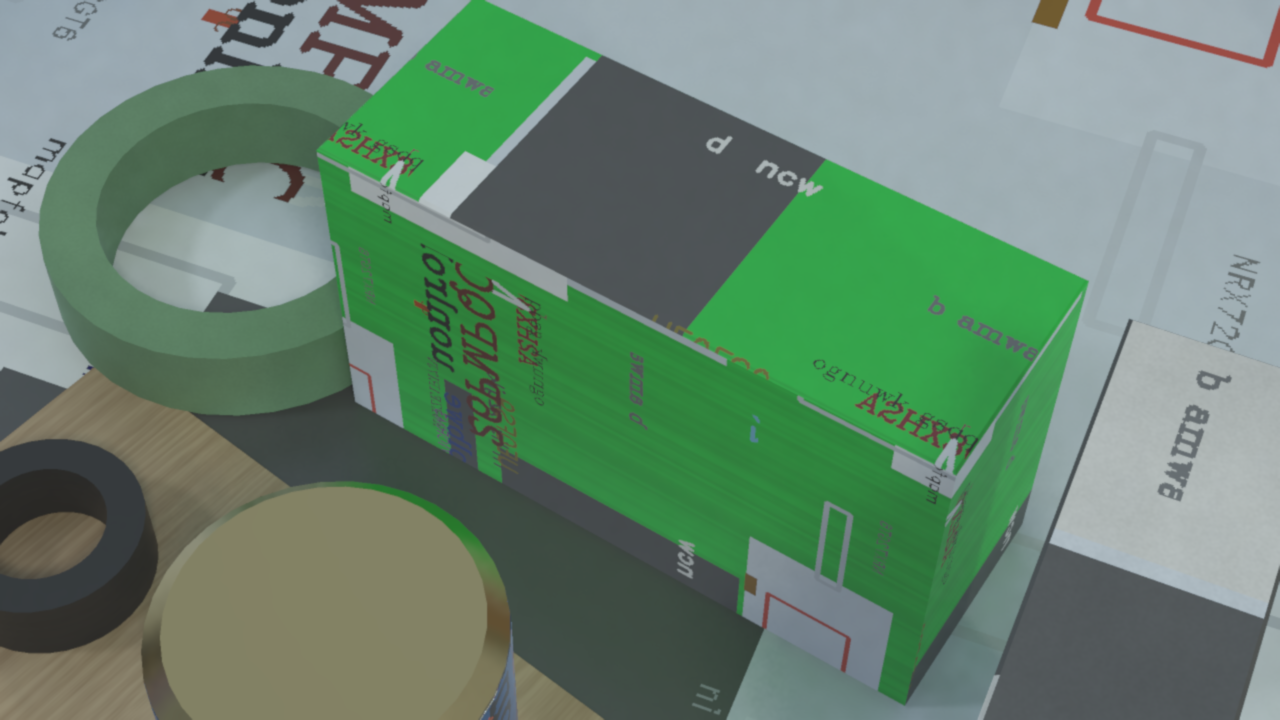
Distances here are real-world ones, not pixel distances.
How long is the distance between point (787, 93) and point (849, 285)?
0.185 meters

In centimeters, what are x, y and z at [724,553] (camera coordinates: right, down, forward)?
(2.0, 4.6, 50.7)

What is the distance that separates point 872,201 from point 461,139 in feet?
0.312

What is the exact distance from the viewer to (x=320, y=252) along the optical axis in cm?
59.6

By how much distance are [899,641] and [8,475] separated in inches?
8.68

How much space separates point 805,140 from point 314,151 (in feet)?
0.468

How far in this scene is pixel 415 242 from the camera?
0.490 m

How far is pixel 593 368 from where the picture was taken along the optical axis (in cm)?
48.4

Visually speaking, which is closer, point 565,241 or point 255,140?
point 565,241

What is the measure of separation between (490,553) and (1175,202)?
0.226 m

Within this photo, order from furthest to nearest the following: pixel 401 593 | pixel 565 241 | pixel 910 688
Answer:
pixel 910 688, pixel 565 241, pixel 401 593

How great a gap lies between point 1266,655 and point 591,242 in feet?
0.646

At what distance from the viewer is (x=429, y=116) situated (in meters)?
0.493

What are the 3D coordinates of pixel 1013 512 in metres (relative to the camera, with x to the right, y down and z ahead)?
(0.091, 0.037, 0.520)

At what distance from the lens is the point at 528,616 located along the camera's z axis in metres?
0.523

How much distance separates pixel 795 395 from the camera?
44.6 centimetres

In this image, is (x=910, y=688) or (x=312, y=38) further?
(x=312, y=38)

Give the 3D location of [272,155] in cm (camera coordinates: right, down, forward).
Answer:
(-10.6, -5.9, 61.2)

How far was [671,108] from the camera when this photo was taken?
0.496 m

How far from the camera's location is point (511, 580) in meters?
0.530

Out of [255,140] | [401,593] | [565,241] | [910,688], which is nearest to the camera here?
[401,593]

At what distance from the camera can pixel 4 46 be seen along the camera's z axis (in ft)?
2.116
